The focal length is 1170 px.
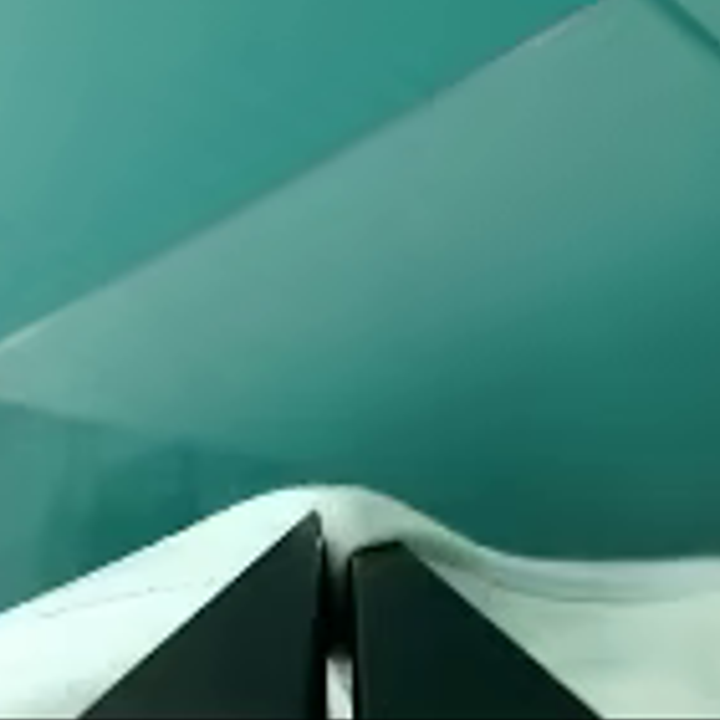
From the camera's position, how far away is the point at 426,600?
132 mm

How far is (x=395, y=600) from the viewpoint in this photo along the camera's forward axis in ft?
0.435

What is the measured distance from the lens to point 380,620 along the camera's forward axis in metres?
0.129

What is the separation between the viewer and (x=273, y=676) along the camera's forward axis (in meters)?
0.116

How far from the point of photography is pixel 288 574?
0.139m

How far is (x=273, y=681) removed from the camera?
115 mm

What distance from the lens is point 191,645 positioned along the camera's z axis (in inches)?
4.73

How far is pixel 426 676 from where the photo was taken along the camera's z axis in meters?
0.114
